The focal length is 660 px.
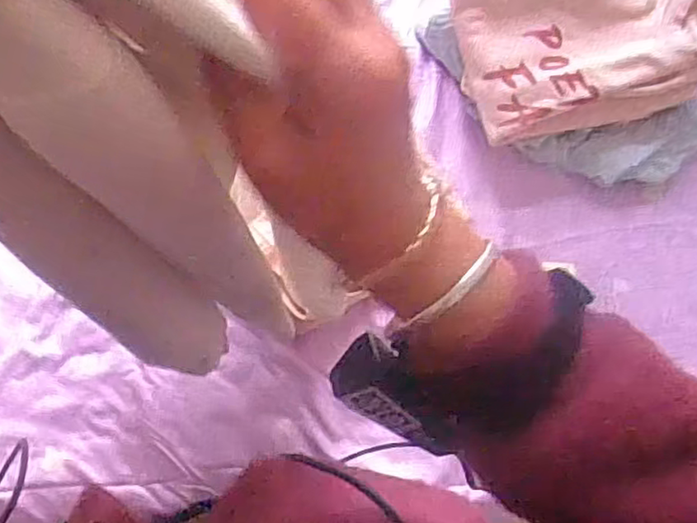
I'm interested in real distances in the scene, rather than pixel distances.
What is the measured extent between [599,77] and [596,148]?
0.089 m

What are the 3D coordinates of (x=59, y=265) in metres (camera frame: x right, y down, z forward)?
(-0.164, 0.002, 0.363)

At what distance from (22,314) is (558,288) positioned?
0.690 metres

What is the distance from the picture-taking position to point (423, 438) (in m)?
0.316

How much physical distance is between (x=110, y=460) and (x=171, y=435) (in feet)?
0.256

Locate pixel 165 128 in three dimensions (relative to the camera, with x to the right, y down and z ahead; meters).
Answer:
(-0.064, -0.047, 0.227)

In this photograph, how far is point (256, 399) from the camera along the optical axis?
769 mm

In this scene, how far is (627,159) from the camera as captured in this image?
2.870 feet

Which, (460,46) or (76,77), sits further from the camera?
(460,46)

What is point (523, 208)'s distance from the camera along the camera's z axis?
886mm

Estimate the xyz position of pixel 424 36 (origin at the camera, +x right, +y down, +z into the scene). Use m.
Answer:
(0.103, -0.309, 0.928)

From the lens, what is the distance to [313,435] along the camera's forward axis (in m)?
0.772

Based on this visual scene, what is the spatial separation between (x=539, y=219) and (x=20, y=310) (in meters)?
0.668

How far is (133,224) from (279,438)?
1.644ft

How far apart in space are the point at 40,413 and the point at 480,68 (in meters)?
0.684

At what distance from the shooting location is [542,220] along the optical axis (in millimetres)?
888

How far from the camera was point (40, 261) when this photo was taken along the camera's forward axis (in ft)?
1.175

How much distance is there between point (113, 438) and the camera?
75.4 cm

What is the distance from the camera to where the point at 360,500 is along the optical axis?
36.2cm

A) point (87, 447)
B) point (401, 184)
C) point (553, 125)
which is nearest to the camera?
point (401, 184)

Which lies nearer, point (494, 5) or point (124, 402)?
point (124, 402)

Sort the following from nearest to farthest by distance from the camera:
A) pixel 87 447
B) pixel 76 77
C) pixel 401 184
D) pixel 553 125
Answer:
pixel 76 77
pixel 401 184
pixel 87 447
pixel 553 125

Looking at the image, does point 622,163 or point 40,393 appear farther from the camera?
point 622,163
